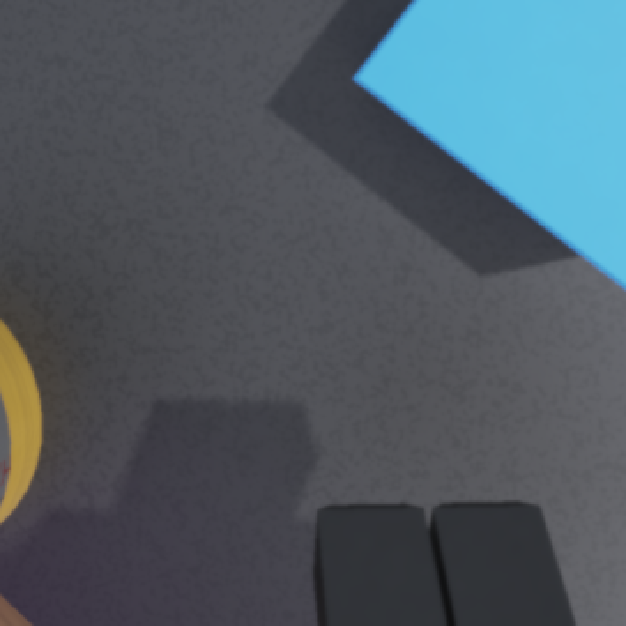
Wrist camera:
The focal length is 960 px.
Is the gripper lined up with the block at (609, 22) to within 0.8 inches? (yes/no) No
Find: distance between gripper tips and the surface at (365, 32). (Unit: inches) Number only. 3.7
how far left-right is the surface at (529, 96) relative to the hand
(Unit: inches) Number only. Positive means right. 0.8
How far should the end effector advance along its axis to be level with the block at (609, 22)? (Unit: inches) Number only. 2.1
